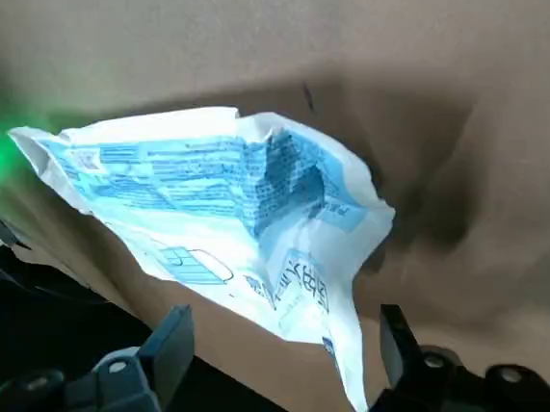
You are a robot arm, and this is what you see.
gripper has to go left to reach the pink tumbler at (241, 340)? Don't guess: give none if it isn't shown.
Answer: none
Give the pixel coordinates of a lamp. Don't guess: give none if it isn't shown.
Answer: none
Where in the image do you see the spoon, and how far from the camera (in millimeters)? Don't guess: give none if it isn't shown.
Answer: none
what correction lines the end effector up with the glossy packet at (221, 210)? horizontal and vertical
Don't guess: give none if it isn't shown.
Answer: Shift 25 mm left and 45 mm up.
